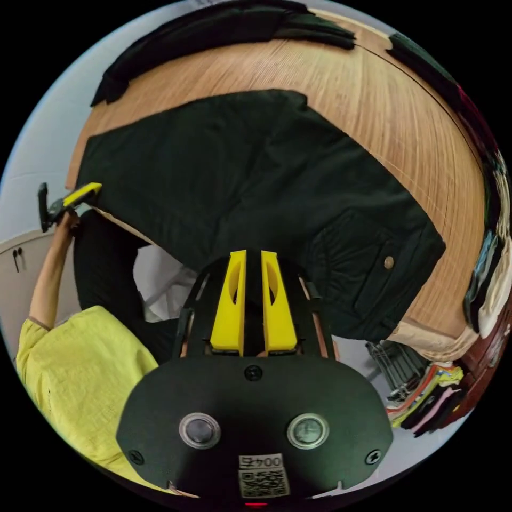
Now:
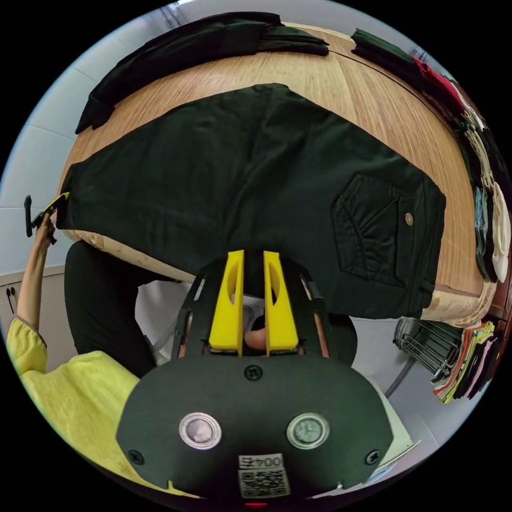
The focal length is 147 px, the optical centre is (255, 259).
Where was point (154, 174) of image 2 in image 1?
[163, 171]
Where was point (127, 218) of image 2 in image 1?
[138, 207]
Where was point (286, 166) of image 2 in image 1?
[280, 190]
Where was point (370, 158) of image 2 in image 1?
[370, 192]
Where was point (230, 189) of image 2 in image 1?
[226, 204]
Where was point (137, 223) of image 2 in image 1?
[147, 213]
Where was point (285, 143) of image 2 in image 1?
[285, 165]
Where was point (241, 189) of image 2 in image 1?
[235, 206]
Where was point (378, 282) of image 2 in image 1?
[336, 308]
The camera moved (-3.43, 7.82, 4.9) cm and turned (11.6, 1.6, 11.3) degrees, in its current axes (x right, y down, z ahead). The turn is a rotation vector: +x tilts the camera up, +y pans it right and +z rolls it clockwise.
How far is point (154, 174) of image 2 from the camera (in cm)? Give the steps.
In image 1: (163, 171)
Lens distortion: too large to triangulate
Depth ≈ 23.0 cm
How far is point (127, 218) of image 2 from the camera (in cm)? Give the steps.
In image 1: (138, 207)
Lens distortion: too large to triangulate
Depth ≈ 24.7 cm
